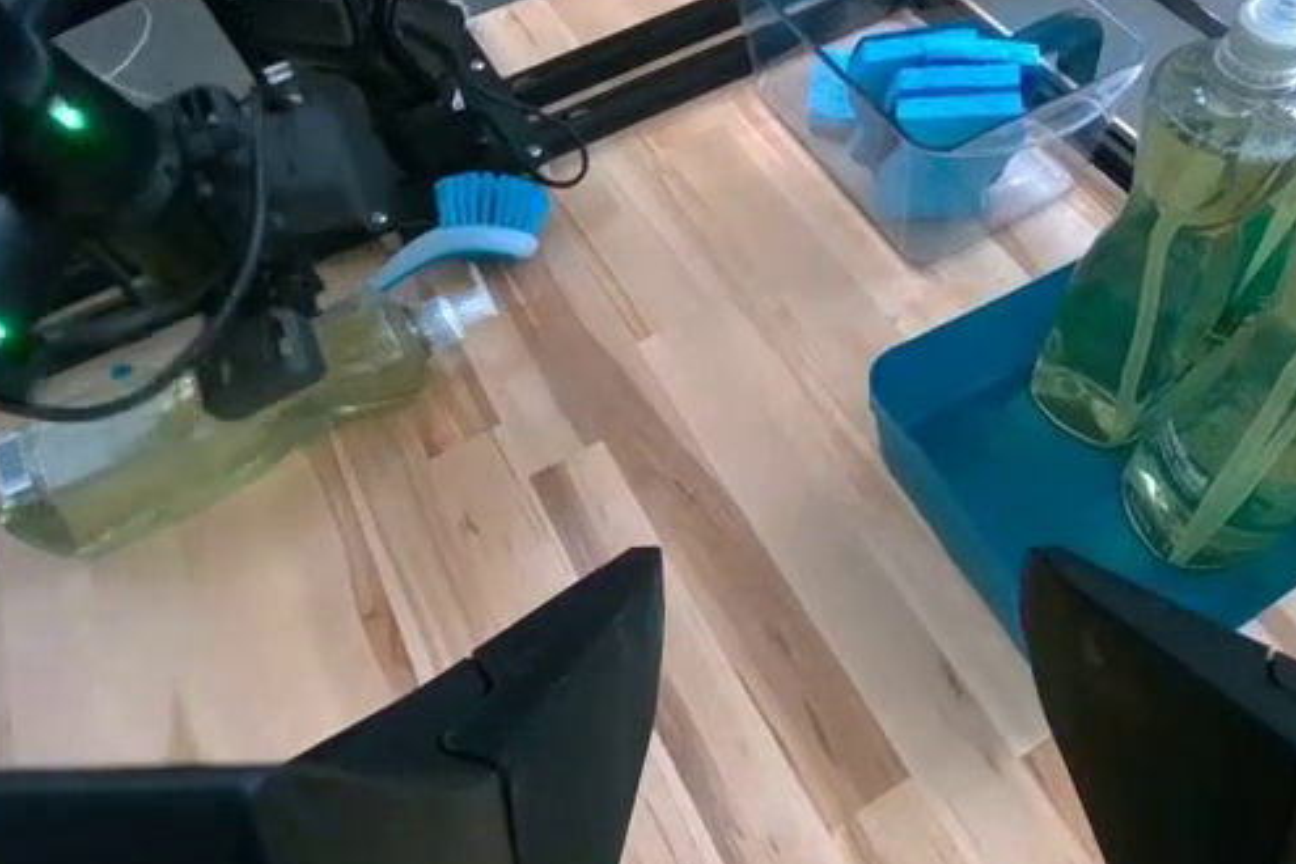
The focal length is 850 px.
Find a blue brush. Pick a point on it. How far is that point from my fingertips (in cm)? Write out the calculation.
Where the fingertips would meet: pixel (857, 575), depth ≈ 10.9 cm
Blue brush: pixel (493, 208), depth ≈ 51.3 cm
Forward = object depth − fingertip depth = 51.3 − 10.9 = 40.4 cm
Right of the fingertips ≈ -18.1 cm
Down from the fingertips ≈ -15.4 cm
Straight-line distance = √(forward² + right² + down²) = √(40.4² + (-18.1)² + (-15.4)²) = 46.9 cm
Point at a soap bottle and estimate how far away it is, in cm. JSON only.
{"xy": [87, 483], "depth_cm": 40.8}
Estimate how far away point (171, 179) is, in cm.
35.1
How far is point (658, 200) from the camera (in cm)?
55.8
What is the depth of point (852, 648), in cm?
40.2
